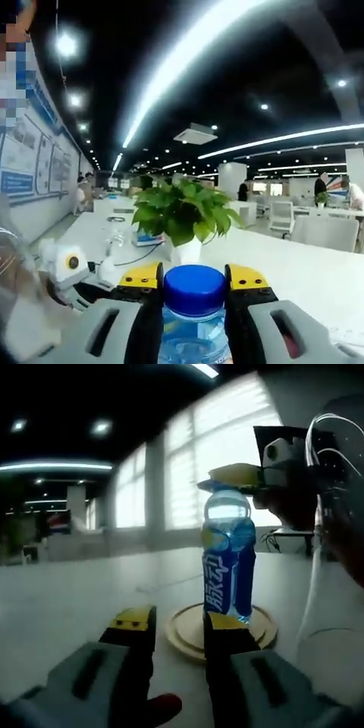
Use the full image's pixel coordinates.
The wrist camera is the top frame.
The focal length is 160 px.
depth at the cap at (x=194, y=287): 0.07 metres
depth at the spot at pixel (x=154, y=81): 2.27 metres
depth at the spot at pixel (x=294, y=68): 1.42 metres
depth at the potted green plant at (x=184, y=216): 0.48 metres
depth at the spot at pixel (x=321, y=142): 3.05 metres
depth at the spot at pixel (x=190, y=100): 2.81 metres
